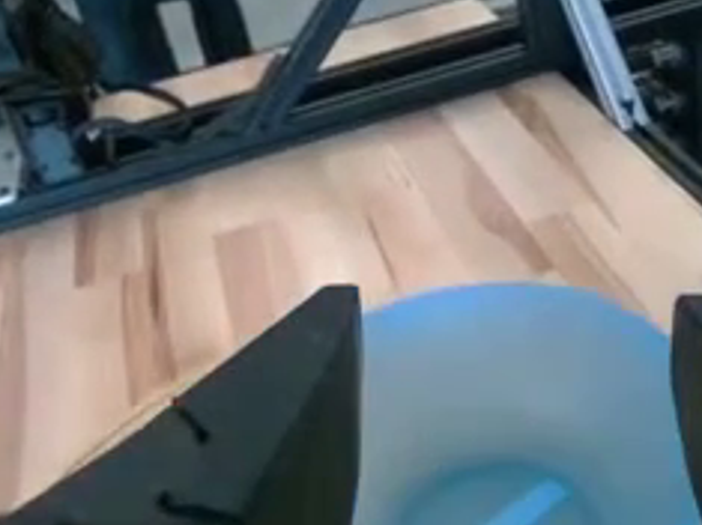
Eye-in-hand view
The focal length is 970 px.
I'm wondering how far the spot at pixel [306, 478] is from the spot at pixel [174, 377]. Use centimeters. Format: JSON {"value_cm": 45.2}
I'd like the distance from the camera to the blue bowl at [503, 484]. Use centimeters. Format: JSON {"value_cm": 41.5}
how far away is the spot at pixel [219, 213] from the blue bowl at [503, 484]
Use centimeters. Format: JSON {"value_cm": 29.8}
Which one is more distant from the lens: the spot at pixel [219, 213] or the spot at pixel [306, 478]? Format: JSON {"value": "spot at pixel [219, 213]"}
Give the 3D distance separating the spot at pixel [389, 448] and the spot at pixel [377, 275]. Use centimeters. Format: JSON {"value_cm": 14.7}
From the camera, how far is the spot at pixel [655, 380]? Use centimeters. Format: JSON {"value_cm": 36.8}
